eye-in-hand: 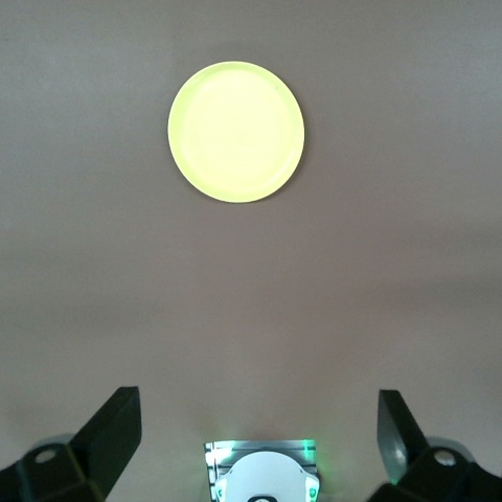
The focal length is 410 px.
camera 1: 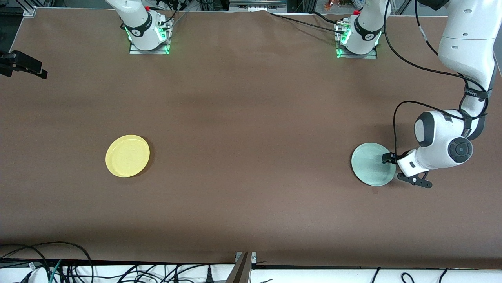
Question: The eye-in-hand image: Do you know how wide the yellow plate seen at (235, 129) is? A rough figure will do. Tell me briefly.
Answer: I'd estimate 19 centimetres.

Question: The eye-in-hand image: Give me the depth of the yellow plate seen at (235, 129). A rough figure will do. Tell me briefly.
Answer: Roughly 56 centimetres.

